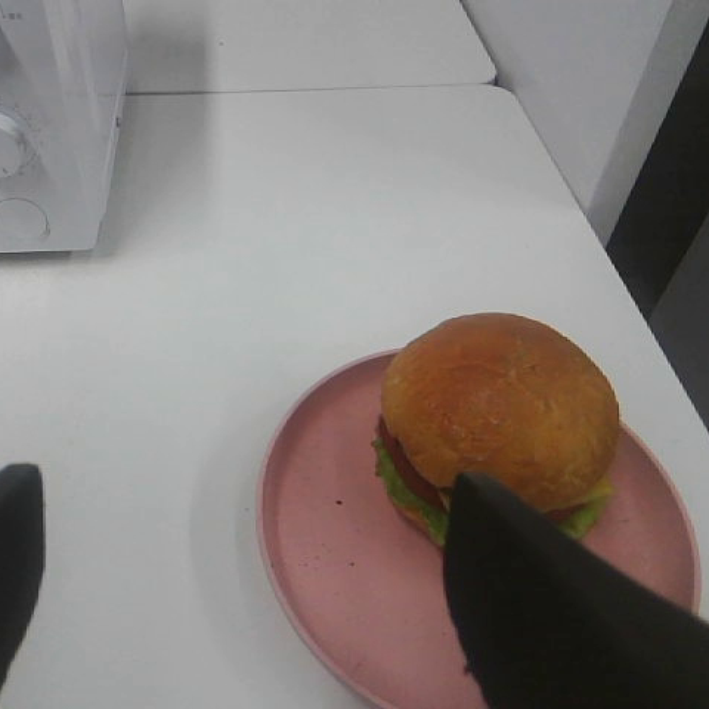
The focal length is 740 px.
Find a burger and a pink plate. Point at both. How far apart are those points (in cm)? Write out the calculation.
Burger: pixel (492, 395), depth ≈ 30.6 cm
Pink plate: pixel (355, 572), depth ≈ 35.5 cm
Offset in the image plane ≈ 10.2 cm
Depth offset = 35.5 − 30.6 = 4.9 cm
Distance = √(offset in the image plane² + depth offset²) = √(10.2² + 4.9²) = 11.3 cm
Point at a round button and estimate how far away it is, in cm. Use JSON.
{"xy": [19, 217], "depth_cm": 48.6}
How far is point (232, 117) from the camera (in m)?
0.652
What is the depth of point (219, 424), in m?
0.421
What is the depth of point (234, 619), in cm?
34.4
